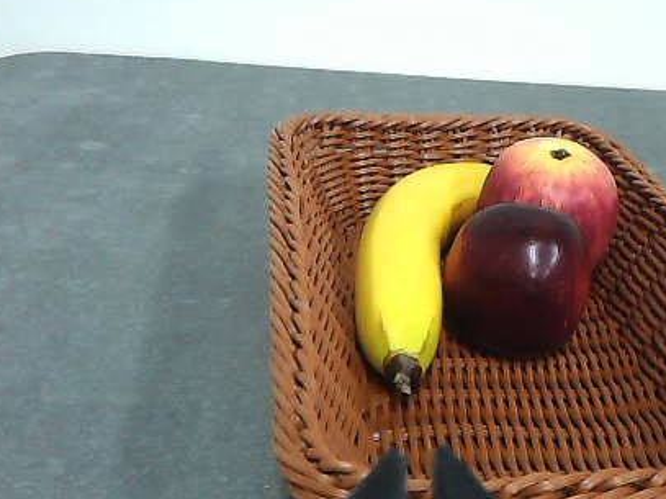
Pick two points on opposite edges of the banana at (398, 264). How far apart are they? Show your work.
Physical size ≈ 3.7 cm
Endpoints: (359, 253), (439, 276)
Size in pixels = √((439 − 359)² + (276 − 253)²) = 83 px
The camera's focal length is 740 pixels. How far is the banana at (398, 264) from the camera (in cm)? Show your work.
Distance = focal length × physical size ÷ size in pixels = 740 × 3.7 ÷ 83 = 33.0 cm
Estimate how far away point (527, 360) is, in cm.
32.6
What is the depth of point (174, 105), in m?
0.583
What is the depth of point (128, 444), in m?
0.280
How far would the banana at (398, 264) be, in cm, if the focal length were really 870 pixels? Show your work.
Distance = focal length × physical size ÷ size in pixels = 870 × 3.7 ÷ 83 = 38.8 cm
